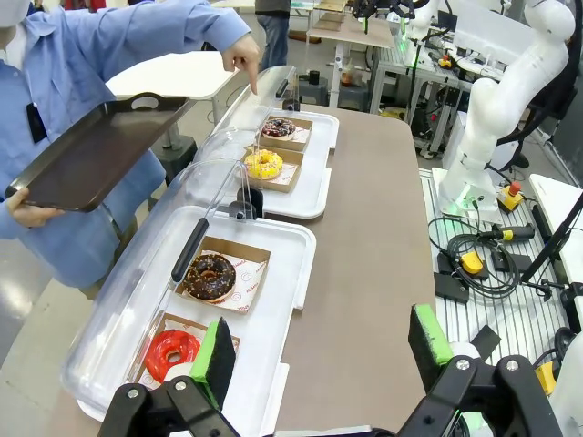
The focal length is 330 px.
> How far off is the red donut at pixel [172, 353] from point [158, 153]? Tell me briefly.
Between point [158, 153] and the red donut at pixel [172, 353], the distance is 147.6 centimeters.
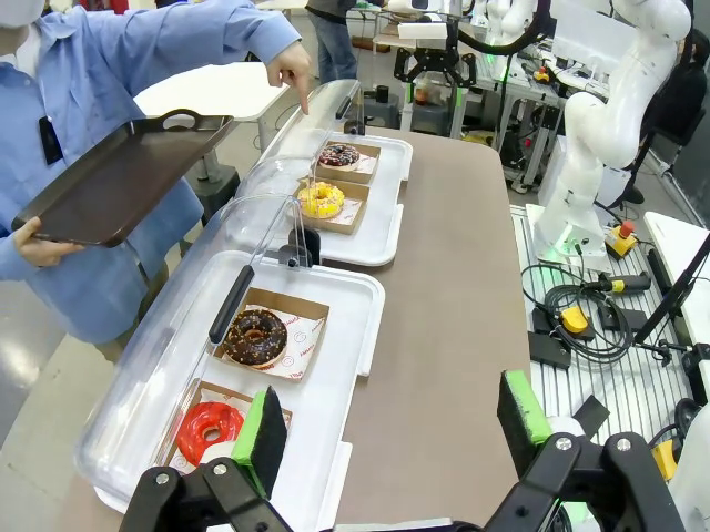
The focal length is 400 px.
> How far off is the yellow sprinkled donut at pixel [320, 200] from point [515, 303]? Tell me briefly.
Between point [515, 303] and the yellow sprinkled donut at pixel [320, 200], the distance is 41.8 centimeters.
